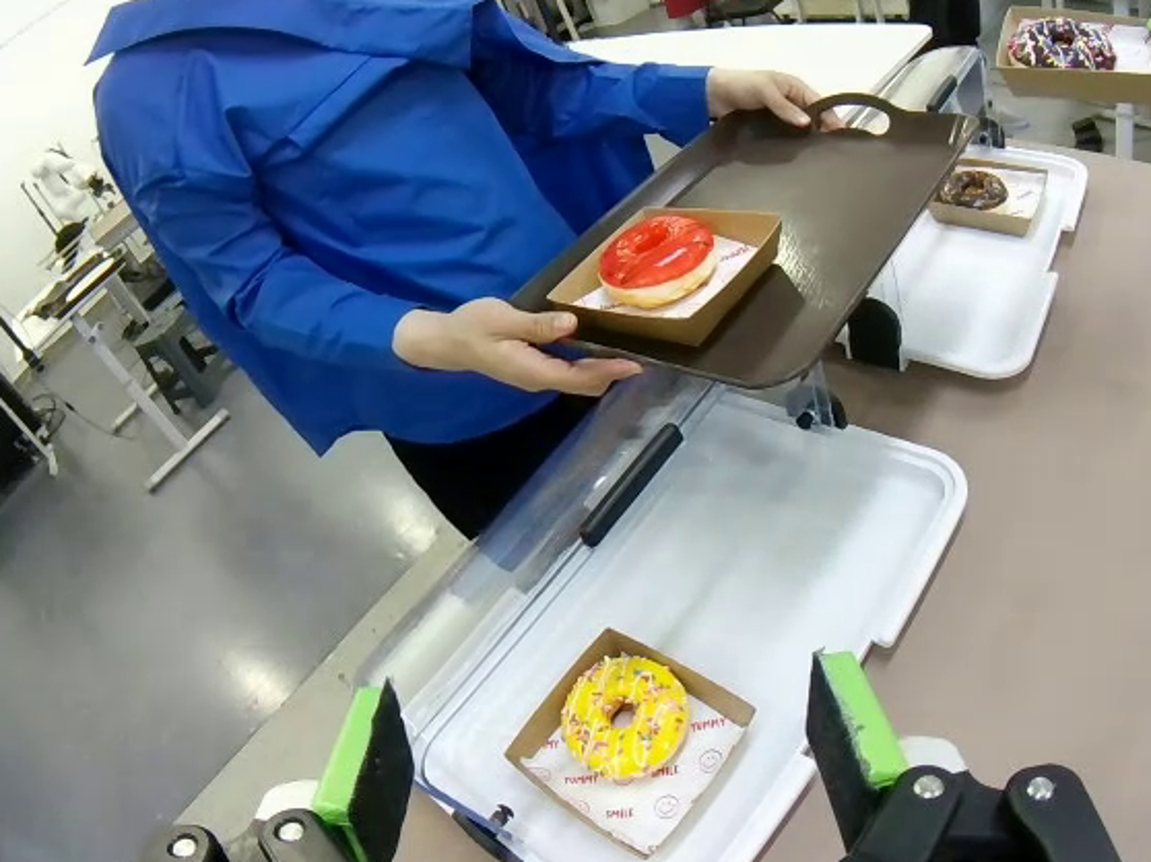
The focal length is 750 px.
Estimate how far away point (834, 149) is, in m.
0.645
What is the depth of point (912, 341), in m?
0.678
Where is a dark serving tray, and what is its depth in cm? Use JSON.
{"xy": [846, 188], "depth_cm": 58.7}
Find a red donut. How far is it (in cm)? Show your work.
Pixel: (656, 260)
Opposite edges: (604, 288), (713, 233)
Apparent span = √((713 − 604)² + (288 − 233)²) = 122 px
True span ≈ 9.4 cm
Depth = focal length × true span ÷ apparent span = 750 × 9.4 ÷ 122 = 57.8 cm
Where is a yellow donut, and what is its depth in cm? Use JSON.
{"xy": [644, 685], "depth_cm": 52.3}
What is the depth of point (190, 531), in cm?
255.9
